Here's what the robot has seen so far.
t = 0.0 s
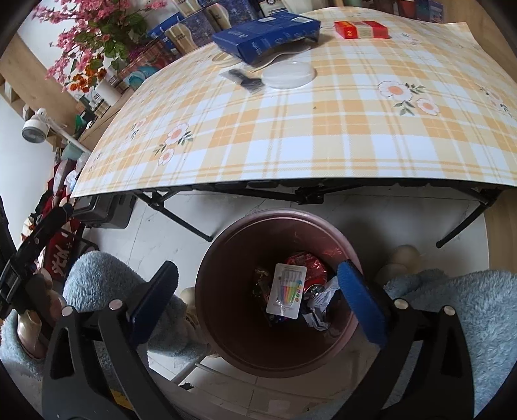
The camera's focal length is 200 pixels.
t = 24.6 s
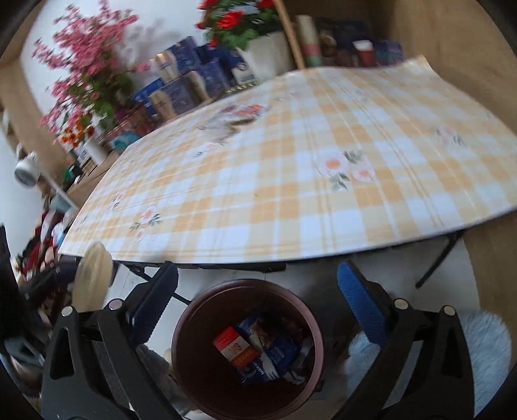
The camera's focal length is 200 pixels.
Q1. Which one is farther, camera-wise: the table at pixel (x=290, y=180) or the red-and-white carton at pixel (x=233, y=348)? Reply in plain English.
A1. The red-and-white carton is further away.

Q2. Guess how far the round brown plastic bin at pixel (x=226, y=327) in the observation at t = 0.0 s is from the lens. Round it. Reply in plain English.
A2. Roughly 30 centimetres.

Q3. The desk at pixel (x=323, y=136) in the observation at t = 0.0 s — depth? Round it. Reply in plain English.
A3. Close to 15 centimetres.

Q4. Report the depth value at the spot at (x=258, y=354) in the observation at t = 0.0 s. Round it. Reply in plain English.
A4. 26 centimetres, roughly.

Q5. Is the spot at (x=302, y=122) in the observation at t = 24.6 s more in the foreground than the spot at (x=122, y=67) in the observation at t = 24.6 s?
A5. Yes.

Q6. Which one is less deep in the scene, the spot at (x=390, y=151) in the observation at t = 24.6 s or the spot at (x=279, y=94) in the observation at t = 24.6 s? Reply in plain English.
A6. That's the spot at (x=390, y=151) in the observation at t = 24.6 s.

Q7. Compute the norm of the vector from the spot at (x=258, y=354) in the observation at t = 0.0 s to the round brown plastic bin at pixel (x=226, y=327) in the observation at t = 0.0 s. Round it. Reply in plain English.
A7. roughly 7 centimetres

